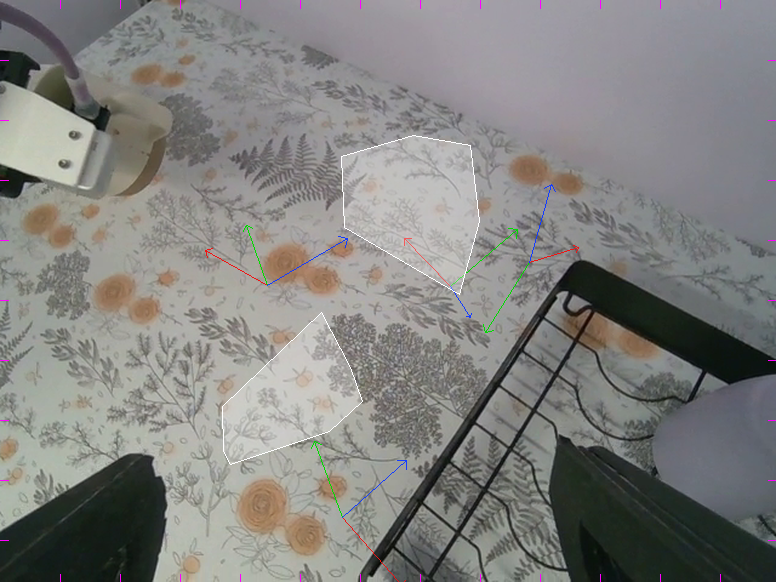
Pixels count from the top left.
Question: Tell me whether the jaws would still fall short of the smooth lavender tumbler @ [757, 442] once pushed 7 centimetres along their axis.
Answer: Yep

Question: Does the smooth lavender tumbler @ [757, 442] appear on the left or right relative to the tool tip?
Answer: right

